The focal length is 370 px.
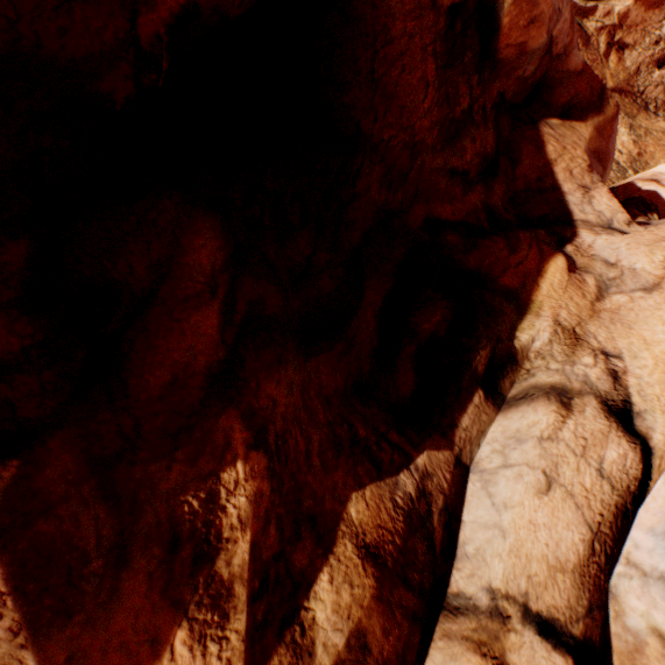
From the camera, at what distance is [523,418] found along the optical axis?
4.22m

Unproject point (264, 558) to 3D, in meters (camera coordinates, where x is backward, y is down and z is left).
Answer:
(-2.68, 1.63, 0.49)

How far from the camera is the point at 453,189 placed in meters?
5.72

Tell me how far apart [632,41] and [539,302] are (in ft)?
65.1

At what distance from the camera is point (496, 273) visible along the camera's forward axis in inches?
199

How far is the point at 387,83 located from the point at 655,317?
4.69 metres

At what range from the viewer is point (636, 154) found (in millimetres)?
16632

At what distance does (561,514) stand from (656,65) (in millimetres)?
22703

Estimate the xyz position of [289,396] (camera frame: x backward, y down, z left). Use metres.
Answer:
(-3.31, 0.57, 0.39)

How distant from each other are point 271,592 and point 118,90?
3.92 metres

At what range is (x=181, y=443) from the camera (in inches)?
105

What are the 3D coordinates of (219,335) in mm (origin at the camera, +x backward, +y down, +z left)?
(-2996, 29, 915)

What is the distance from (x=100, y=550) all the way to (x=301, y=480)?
1.52 m

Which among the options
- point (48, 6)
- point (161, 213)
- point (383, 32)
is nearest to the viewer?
point (48, 6)

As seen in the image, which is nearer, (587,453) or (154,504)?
(154,504)

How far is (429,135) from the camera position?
5471mm

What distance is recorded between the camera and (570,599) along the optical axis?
3456mm

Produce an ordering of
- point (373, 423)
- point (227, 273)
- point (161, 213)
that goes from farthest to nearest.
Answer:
point (373, 423) > point (227, 273) > point (161, 213)

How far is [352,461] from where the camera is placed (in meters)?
3.55

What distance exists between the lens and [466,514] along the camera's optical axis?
13.0 ft

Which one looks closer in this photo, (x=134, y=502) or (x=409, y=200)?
(x=134, y=502)

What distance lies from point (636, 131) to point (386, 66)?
18.5 m

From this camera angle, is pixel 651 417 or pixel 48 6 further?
pixel 651 417
